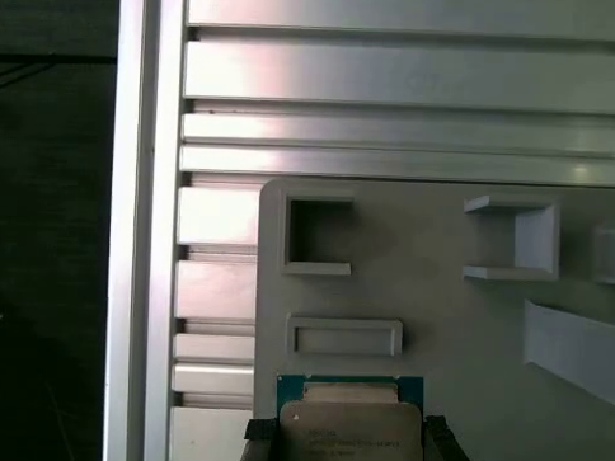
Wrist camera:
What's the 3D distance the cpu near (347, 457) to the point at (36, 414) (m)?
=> Straight line: 1.204 meters.
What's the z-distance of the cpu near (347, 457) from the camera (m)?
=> Maybe 0.149 meters.
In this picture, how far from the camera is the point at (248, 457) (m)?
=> About 0.129 meters from the camera.
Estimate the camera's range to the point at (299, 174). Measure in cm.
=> Maybe 27.5 centimeters.
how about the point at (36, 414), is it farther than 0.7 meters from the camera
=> yes
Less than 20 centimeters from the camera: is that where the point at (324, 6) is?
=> no
